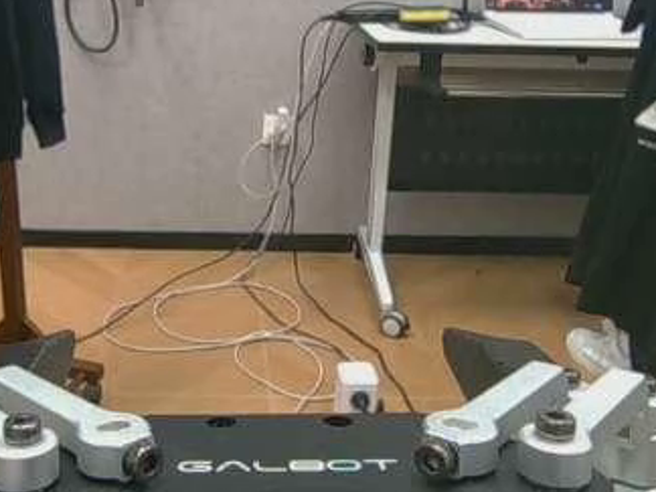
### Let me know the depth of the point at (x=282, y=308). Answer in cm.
214.3 centimeters.

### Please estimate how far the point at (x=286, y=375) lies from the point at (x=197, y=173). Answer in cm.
It comes to 76.6 centimeters.

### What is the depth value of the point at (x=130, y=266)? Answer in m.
About 2.295 meters.

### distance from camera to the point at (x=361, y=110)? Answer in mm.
2325 millimeters, roughly.

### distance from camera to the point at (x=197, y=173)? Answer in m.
About 2.342 meters.

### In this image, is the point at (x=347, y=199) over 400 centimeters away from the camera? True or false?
False

